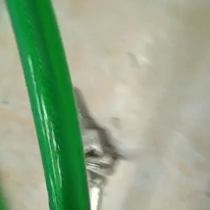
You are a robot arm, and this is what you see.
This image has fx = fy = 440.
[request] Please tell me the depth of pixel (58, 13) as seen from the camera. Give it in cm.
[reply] about 24 centimeters
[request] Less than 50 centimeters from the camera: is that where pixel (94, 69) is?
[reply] yes
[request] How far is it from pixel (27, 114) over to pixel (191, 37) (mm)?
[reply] about 107 millimeters
